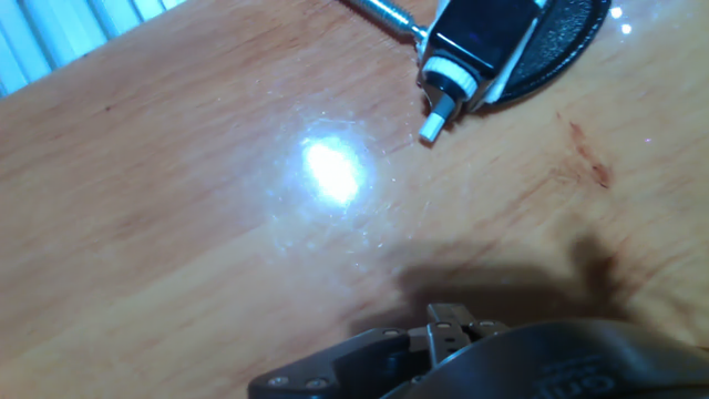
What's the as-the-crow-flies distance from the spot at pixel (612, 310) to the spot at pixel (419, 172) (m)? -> around 0.162 metres
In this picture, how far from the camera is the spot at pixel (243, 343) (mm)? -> around 346 millimetres
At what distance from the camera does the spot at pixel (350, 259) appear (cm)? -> around 34.7 centimetres
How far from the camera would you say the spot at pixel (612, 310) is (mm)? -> around 344 millimetres
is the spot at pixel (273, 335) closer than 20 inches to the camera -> yes
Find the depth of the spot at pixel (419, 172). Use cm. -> around 35.0 centimetres
